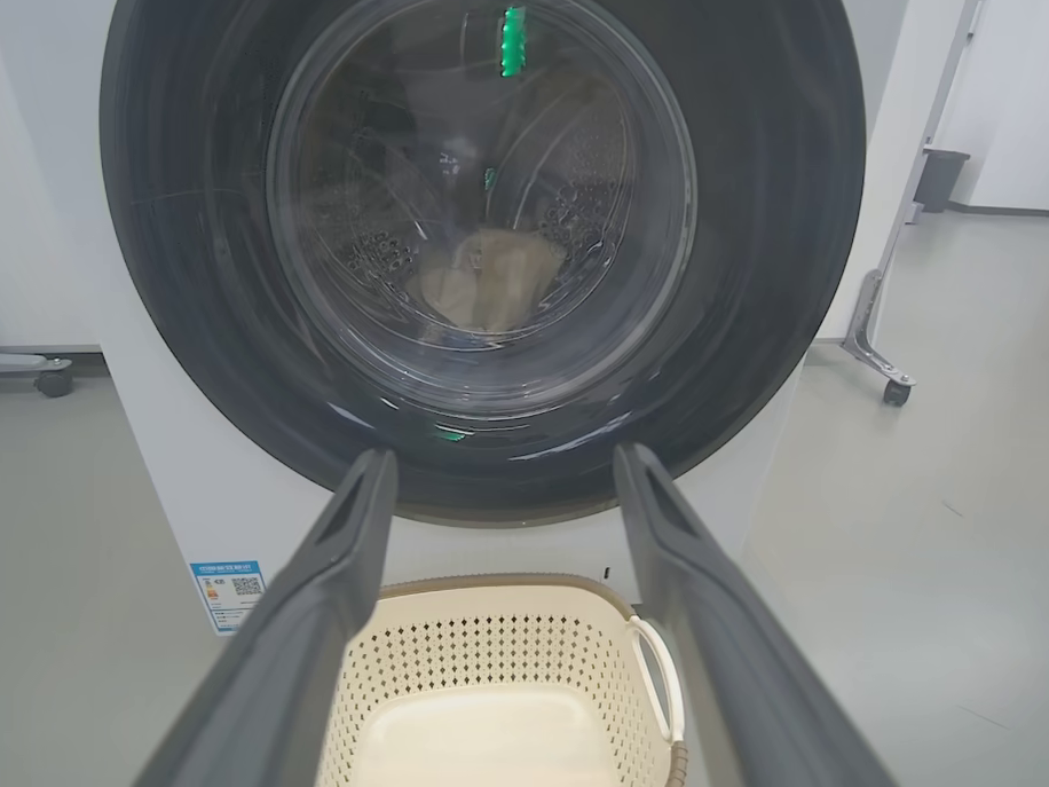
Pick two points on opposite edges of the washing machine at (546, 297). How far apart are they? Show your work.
Real size ≈ 53.5 cm
Edge pixels: (85, 297), (830, 297)
Apparent size = 830 - 85 = 745 px
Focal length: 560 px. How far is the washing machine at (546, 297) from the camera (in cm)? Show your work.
Distance = focal length · real size / apparent size = 560 · 53.5 / 745 = 40.2 cm
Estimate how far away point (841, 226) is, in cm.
35.6
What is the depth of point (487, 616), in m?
0.527
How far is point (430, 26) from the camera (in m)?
0.361
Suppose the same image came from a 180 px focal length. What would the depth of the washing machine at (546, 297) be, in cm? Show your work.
Distance = focal length · real size / apparent size = 180 · 53.5 / 745 = 12.9 cm
